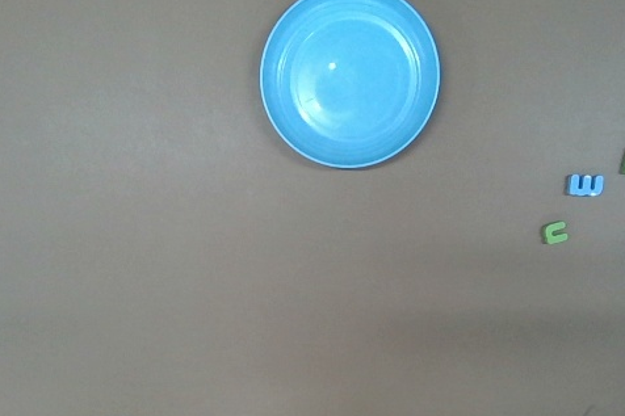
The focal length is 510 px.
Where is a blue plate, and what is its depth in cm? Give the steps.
Position in the image: (349, 67)
Endpoints: (260, 75), (439, 75)
Span in the image = 439 - 260 = 179 px
Physical span ≈ 19.9 cm
Depth = focal length * physical span / span in the image = 510 * 19.9 / 179 = 56.7 cm
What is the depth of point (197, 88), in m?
0.599
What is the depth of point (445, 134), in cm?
59.1
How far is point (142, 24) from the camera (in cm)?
59.2
